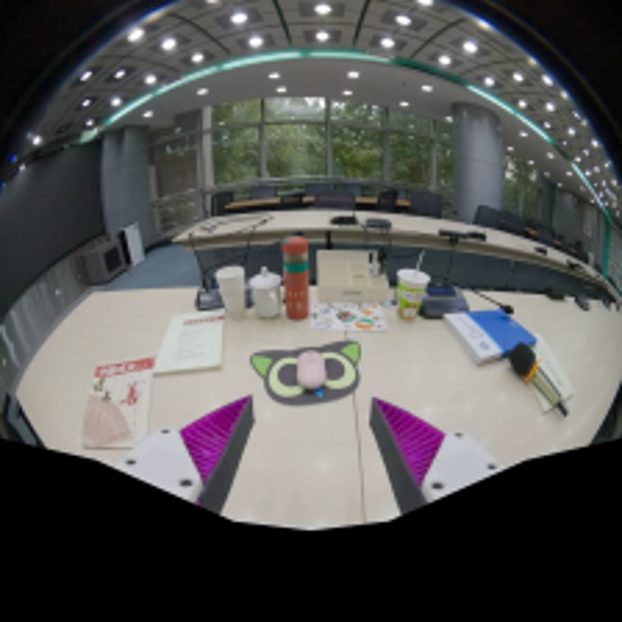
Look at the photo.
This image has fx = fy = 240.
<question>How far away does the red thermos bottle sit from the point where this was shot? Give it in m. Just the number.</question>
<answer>0.577</answer>
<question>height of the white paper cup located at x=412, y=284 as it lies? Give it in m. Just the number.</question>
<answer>0.134</answer>
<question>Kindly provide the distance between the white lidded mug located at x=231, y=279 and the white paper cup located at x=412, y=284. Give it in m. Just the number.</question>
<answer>0.464</answer>
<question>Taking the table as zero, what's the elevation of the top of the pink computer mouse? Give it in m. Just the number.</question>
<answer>0.040</answer>
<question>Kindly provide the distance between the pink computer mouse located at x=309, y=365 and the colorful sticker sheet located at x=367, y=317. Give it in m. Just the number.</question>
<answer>0.279</answer>
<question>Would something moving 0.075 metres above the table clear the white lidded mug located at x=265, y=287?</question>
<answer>no</answer>
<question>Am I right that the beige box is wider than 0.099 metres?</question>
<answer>yes</answer>
